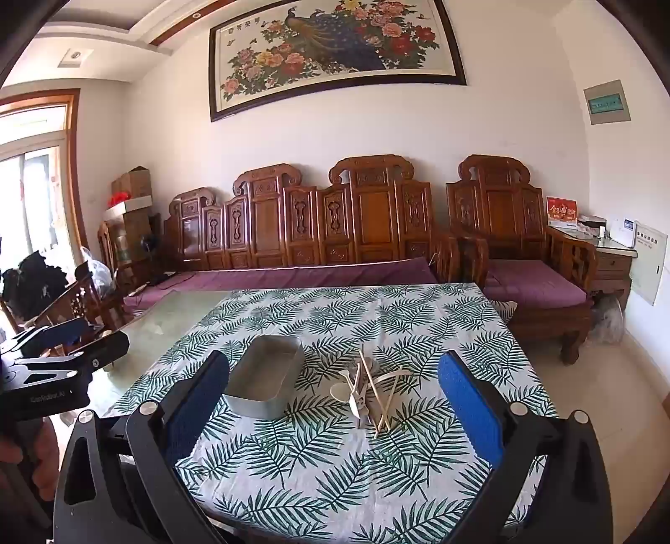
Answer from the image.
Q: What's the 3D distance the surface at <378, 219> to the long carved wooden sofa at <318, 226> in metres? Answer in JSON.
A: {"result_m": 0.37}
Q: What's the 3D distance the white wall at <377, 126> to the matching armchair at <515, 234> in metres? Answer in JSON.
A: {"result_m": 1.09}
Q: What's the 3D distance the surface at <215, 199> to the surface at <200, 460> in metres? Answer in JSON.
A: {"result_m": 1.82}
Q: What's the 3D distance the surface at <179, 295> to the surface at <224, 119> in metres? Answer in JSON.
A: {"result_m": 1.35}
